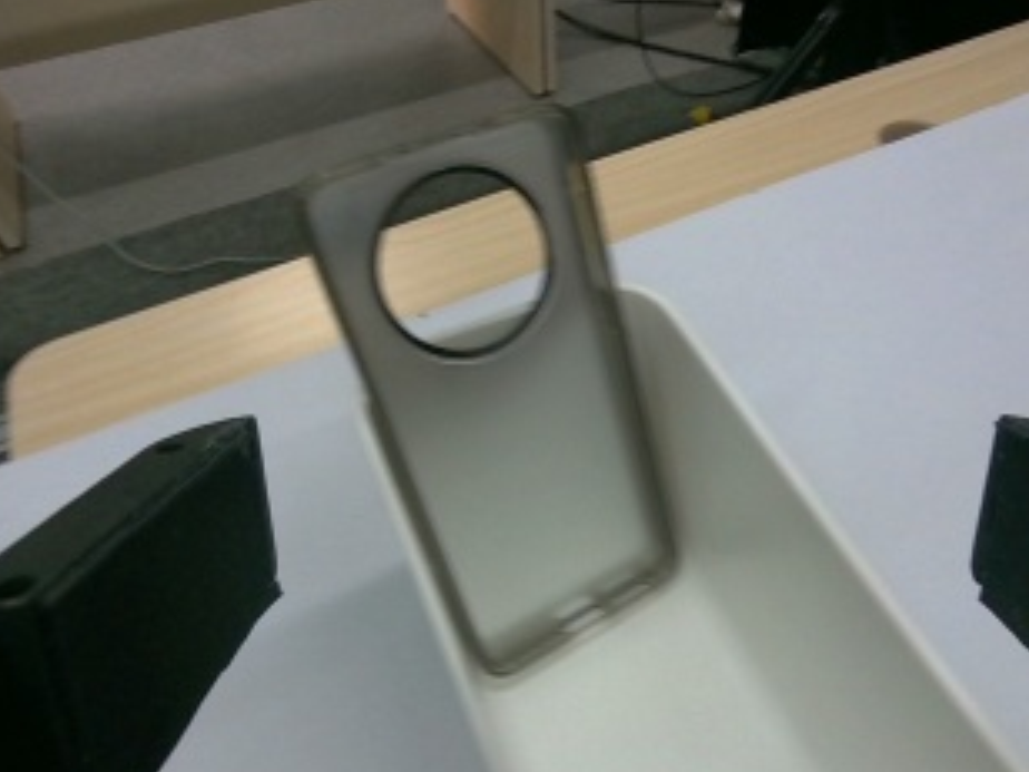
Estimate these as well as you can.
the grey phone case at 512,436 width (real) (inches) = 3.1
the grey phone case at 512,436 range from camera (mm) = 222
